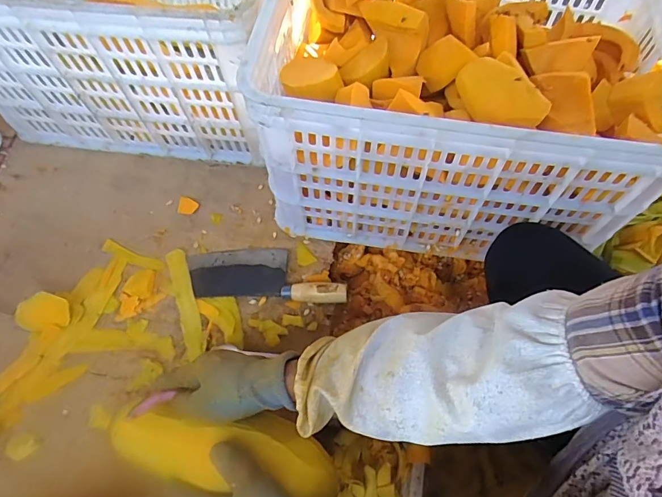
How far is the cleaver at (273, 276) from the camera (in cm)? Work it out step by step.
Opposite edges: (190, 277), (346, 285)
Actual size ~ 25.2 cm
Apparent size = sqrt((346 - 190)**2 + (285 - 277)**2) = 156 px
Focal length ~ 420 px
Depth = focal length * actual size / apparent size = 420 * 25.2 / 156 = 67.8 cm
